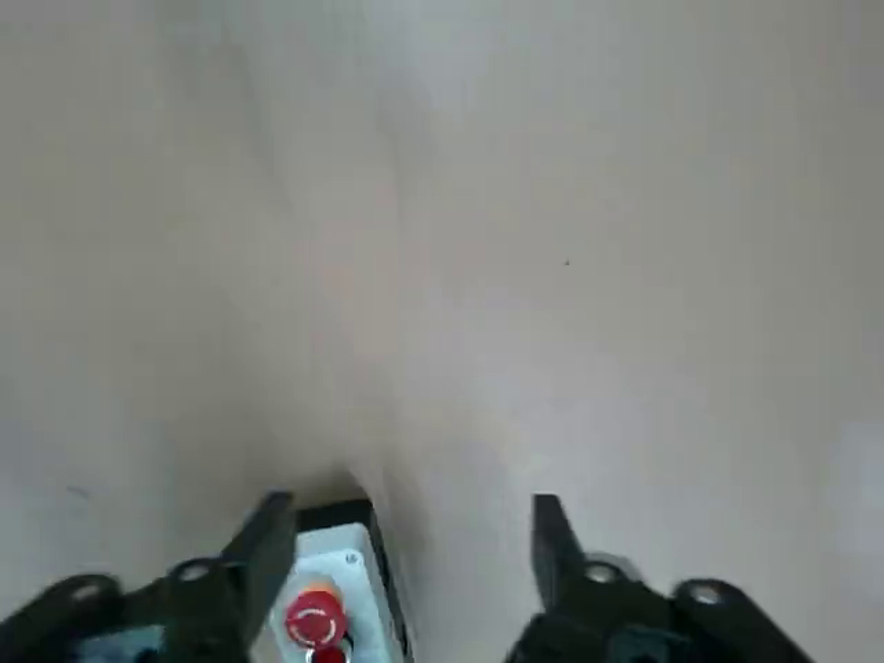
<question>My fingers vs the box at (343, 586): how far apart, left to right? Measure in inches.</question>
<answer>2.4 inches to the left, roughly.</answer>
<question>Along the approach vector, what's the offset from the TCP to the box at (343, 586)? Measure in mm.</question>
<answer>Close to 174 millimetres.</answer>
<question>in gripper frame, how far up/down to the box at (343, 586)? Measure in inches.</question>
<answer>It's 5.2 inches down.</answer>
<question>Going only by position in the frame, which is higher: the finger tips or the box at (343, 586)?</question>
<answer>The finger tips are higher in the frame.</answer>
